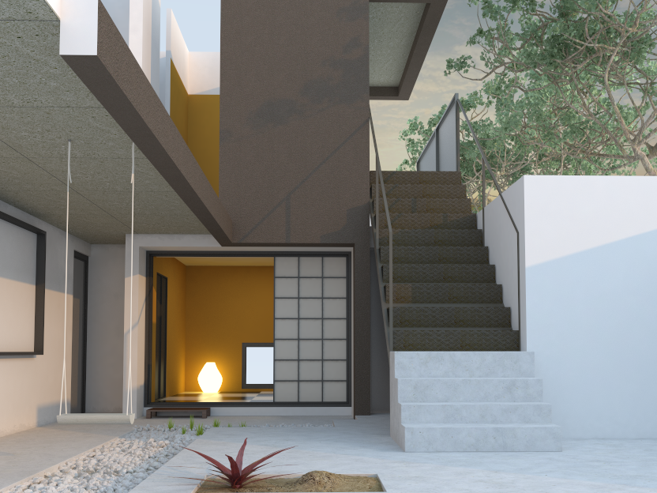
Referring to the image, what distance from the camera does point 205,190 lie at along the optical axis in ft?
19.9

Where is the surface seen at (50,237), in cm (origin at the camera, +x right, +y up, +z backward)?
(-306, 10, -771)

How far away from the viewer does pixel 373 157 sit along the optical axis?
20938 mm

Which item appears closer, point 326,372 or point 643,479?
point 643,479

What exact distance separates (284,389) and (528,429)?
415cm

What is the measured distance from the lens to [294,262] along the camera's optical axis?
8.85m

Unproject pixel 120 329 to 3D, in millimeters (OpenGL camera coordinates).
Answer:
(-2703, -1073, -9003)

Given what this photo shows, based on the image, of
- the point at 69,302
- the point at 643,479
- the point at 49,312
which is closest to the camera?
the point at 643,479

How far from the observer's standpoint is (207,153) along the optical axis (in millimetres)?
11786

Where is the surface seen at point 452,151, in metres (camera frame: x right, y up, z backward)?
(1.61, 1.23, -9.21)

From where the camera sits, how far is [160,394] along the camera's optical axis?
9390mm

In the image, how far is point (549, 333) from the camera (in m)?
5.88

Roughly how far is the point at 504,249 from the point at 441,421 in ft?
6.85

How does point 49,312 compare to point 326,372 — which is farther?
point 326,372

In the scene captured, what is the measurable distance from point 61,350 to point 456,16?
16.9m

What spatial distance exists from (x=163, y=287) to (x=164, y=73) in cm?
411

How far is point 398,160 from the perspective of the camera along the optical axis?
68.4 feet

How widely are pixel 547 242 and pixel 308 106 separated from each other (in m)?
3.53

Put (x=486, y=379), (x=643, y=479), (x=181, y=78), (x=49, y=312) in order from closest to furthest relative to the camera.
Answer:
(x=643, y=479) → (x=486, y=379) → (x=49, y=312) → (x=181, y=78)

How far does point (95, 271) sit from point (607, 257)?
247 inches

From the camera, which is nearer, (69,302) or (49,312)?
(49,312)

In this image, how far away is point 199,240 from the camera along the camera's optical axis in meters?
8.38

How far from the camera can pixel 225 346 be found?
11.3 m
